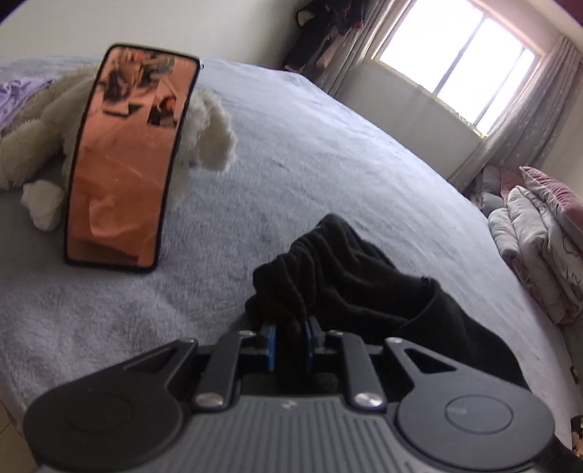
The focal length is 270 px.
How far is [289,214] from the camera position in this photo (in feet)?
0.99

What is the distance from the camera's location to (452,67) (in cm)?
174.2

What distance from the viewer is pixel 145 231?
0.559 ft

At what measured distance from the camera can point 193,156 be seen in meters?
0.21

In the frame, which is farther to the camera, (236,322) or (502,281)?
(502,281)

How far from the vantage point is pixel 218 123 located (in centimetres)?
20.5

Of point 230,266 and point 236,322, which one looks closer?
point 236,322

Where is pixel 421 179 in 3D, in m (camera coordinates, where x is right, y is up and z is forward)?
(0.493, 0.287, 0.901)

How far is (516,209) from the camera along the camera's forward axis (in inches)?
37.01

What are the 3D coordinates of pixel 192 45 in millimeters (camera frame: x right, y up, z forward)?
(-608, 1345, 1262)

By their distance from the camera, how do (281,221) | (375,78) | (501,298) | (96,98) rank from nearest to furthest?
(96,98), (281,221), (501,298), (375,78)

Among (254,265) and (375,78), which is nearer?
(254,265)

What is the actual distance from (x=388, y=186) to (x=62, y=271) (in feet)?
2.02

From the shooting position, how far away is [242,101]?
1.821ft

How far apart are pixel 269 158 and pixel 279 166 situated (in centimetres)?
2.3

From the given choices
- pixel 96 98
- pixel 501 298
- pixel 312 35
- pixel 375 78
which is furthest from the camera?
pixel 375 78

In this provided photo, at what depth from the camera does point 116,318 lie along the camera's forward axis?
13.8cm

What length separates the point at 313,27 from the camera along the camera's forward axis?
67.86 inches

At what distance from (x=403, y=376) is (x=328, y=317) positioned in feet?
0.36

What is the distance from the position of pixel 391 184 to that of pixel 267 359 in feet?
2.02

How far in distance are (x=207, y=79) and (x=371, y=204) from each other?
0.54 m

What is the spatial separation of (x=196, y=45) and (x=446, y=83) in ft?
7.18

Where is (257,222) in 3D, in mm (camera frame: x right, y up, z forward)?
(-31, 34, 266)
